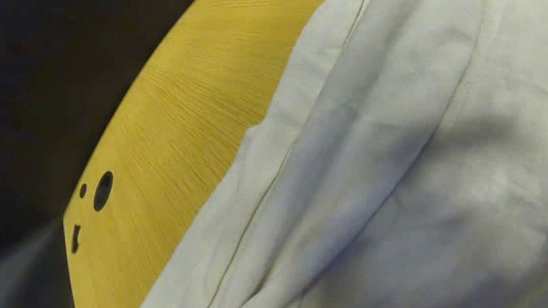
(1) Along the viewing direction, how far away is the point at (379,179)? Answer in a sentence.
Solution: From where the picture was taken, the point at (379,179) is about 12.4 cm away.
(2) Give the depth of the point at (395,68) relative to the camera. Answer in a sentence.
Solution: The z-distance from the camera to the point at (395,68) is 14.0 cm.
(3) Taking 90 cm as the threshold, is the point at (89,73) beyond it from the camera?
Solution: no
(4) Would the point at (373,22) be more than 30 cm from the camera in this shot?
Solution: no
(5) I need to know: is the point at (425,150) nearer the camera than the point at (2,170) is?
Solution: yes
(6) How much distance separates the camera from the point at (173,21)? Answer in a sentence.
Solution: The distance between the lens and the point at (173,21) is 44.2 cm.
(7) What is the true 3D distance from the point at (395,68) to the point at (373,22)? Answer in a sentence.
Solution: The direct distance between the point at (395,68) and the point at (373,22) works out to 3.4 cm.
